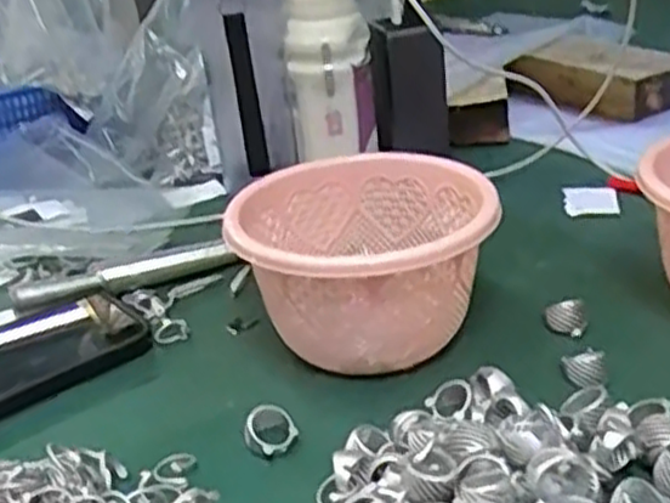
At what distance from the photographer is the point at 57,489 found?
36.8cm

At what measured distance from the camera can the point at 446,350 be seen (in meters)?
0.500

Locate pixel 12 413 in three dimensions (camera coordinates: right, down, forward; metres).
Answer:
(-0.177, 0.089, 0.484)

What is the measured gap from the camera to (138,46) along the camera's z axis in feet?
2.628

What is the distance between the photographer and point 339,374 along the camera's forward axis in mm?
494

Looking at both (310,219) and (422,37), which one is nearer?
(310,219)

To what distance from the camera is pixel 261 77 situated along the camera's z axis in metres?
0.685

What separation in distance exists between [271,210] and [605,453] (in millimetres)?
247

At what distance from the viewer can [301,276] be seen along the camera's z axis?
0.438 meters

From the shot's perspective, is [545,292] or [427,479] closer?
[427,479]

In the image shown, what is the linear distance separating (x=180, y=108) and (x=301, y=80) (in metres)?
0.179

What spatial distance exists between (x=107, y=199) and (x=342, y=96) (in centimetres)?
24.5

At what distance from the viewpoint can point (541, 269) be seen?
21.99 inches

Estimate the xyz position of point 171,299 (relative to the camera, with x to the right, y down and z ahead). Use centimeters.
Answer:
(-10.9, 3.2, 58.6)

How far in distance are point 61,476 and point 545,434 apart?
0.207 m

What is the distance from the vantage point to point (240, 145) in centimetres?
69.9

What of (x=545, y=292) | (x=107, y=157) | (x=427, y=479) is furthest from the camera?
(x=107, y=157)

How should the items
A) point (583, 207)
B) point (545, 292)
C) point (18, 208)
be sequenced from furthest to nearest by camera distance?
point (18, 208), point (583, 207), point (545, 292)

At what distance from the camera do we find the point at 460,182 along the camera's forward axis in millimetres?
514

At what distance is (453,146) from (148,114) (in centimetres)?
28.5

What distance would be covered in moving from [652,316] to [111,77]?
0.550m

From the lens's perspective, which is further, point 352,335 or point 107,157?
point 107,157

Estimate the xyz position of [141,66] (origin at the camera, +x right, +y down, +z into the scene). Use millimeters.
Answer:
(-177, -170, 802)
